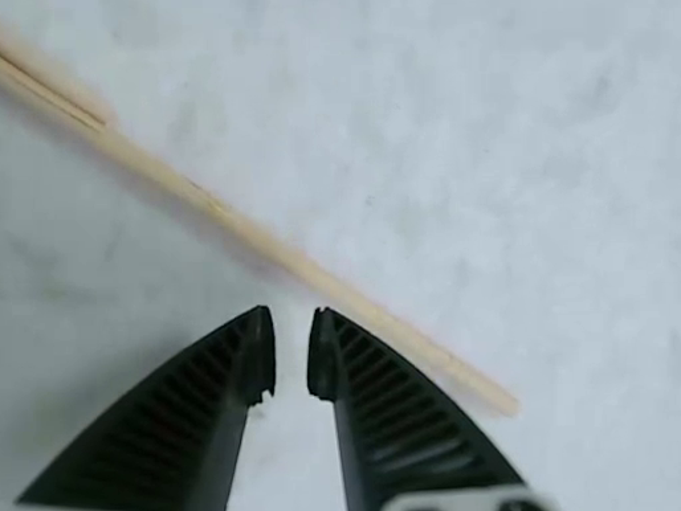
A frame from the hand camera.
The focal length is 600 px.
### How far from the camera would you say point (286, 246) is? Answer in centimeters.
16.5 centimeters.

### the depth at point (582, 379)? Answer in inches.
7.7 inches.

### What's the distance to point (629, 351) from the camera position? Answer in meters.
0.201 meters.

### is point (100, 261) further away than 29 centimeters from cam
No.

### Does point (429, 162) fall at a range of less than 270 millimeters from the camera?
Yes.

